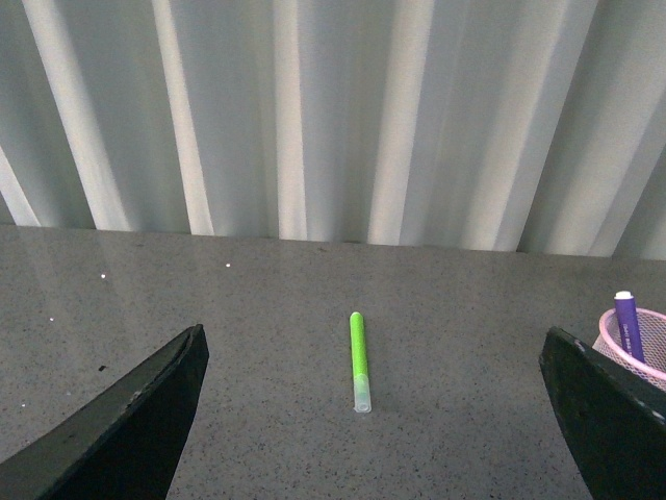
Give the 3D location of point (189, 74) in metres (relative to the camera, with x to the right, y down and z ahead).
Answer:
(-0.184, -0.234, 0.531)

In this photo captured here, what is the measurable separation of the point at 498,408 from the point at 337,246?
0.349 metres

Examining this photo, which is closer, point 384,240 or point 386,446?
point 386,446

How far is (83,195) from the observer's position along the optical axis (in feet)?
2.224

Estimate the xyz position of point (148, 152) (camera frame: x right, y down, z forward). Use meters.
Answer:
(-0.286, -0.160, 0.641)

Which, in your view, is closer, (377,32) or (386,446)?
(386,446)

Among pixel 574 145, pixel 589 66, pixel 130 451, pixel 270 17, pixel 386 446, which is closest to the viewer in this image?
pixel 130 451

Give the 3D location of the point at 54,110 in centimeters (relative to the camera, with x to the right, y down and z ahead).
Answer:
(-40.5, -21.1, 59.9)

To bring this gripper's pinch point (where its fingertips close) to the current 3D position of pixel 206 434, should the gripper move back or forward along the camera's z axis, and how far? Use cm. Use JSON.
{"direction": "forward", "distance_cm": 26.5}

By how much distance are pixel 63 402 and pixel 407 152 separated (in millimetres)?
498

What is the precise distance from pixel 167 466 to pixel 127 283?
0.531m

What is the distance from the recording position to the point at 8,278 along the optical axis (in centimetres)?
55.6

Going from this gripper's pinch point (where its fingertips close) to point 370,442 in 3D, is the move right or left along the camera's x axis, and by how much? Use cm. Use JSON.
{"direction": "right", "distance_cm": 2.5}

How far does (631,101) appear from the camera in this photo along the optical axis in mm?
539

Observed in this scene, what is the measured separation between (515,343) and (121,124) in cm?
61.5

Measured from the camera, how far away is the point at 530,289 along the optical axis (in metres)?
0.587

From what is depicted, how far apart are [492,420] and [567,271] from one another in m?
0.346

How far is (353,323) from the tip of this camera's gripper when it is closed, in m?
0.395

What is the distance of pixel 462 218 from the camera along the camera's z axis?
0.687 metres

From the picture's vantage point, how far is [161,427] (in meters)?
0.079

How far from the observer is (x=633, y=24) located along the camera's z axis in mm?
509

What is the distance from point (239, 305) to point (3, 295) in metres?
0.304

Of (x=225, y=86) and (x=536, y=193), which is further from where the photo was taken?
(x=536, y=193)

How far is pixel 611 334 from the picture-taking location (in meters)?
0.391

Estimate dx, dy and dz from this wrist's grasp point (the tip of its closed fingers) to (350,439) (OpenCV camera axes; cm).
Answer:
(0.7, 14.2, 26.8)

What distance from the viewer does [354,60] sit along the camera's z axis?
0.554 meters

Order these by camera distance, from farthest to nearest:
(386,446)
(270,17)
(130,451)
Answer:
1. (270,17)
2. (386,446)
3. (130,451)
